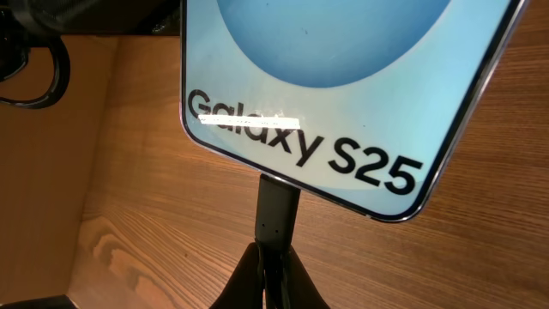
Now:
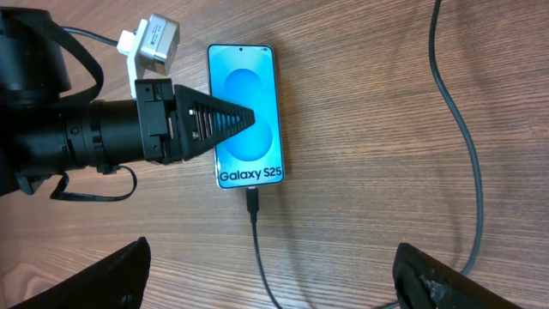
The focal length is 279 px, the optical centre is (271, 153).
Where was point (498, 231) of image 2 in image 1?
out of view
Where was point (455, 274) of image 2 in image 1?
on the gripper
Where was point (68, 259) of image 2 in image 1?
[146, 229]
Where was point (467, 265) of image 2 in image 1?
out of view
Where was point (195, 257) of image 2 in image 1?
hidden
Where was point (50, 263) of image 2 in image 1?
[127, 227]
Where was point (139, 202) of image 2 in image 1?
[243, 199]
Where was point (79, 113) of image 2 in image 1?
moved
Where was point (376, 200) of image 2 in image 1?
out of view
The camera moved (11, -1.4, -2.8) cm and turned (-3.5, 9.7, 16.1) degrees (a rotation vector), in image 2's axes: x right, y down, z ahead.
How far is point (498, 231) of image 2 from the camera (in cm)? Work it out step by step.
Same point in image 1: out of view, so can't triangulate
Depth by eye ≈ 21.6 cm
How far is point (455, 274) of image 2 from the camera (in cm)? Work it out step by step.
Same point in image 1: it moves with the camera, so can't triangulate
Depth by eye ≈ 7.0 cm
